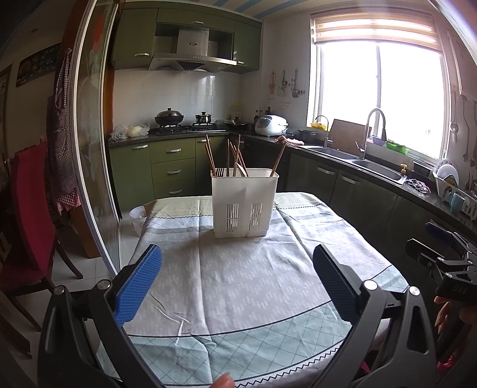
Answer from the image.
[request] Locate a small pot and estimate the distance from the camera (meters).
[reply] (203, 117), 1.94m
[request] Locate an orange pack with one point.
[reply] no orange pack in view
